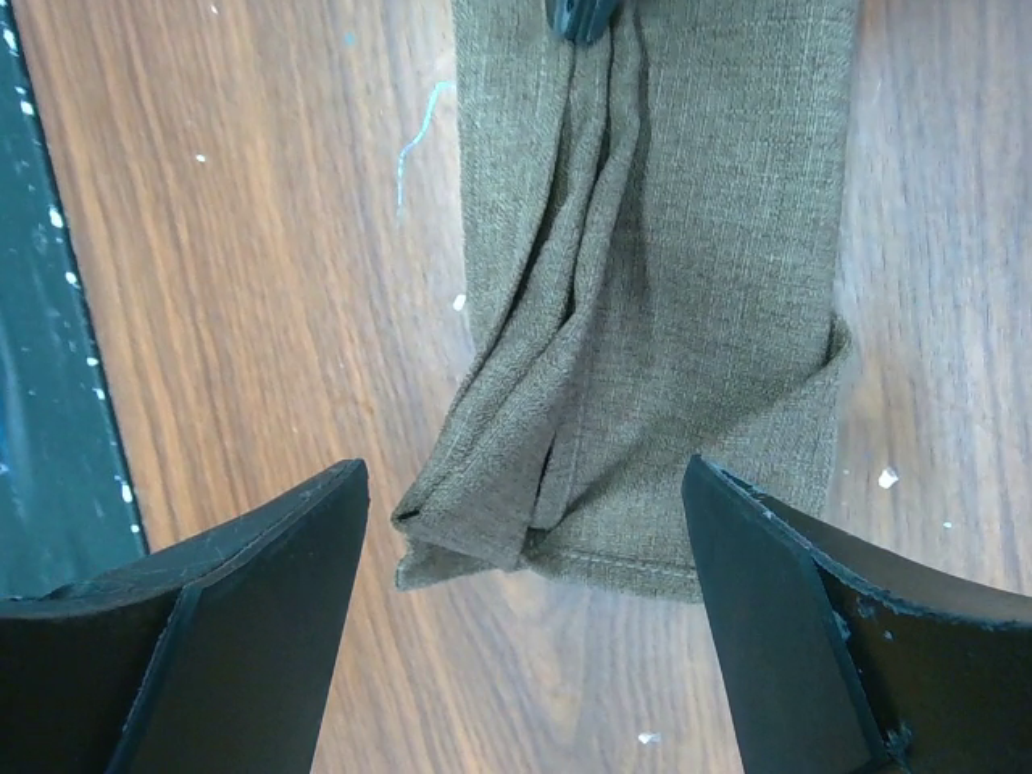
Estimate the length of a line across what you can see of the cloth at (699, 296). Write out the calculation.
Actual size ≈ 10.2 cm
Endpoints: (468, 287), (830, 302)
Size in pixels = sqrt((830 - 468)^2 + (302 - 287)^2) = 362 px
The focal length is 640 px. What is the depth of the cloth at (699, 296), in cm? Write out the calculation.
Depth = focal length * actual size / size in pixels = 640 * 10.2 / 362 = 18.0 cm
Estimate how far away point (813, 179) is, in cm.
15.9
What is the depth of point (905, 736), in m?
0.065
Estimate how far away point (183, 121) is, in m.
0.226
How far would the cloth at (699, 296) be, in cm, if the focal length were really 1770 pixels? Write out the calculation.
Depth = focal length * actual size / size in pixels = 1770 * 10.2 / 362 = 49.9 cm
